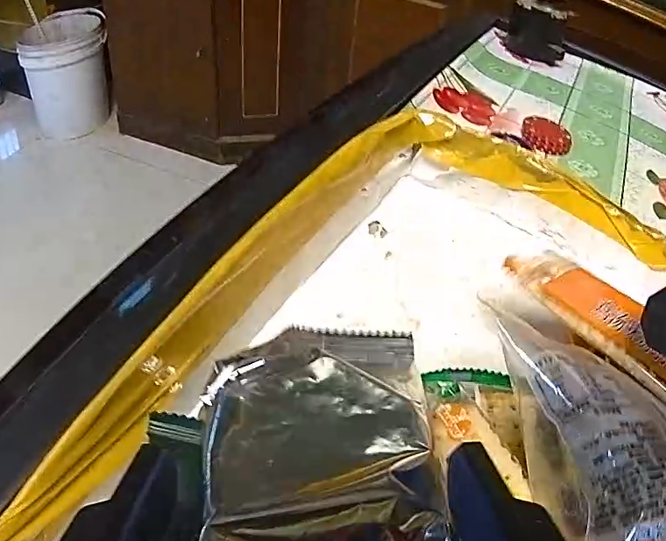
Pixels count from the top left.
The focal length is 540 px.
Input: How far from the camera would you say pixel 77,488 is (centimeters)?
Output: 13.8 cm.
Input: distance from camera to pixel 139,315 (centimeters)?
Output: 22.0 cm.
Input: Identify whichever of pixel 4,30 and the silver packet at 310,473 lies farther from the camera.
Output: Pixel 4,30.
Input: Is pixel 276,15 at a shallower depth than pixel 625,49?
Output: No.
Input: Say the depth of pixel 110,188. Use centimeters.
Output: 149.5 cm.
